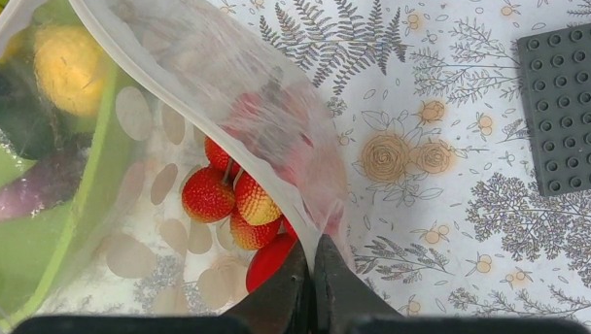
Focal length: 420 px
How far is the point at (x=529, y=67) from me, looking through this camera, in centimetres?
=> 32.2
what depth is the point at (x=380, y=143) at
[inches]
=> 14.2
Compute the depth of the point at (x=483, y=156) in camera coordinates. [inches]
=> 13.6
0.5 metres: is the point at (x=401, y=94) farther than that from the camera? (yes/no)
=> No
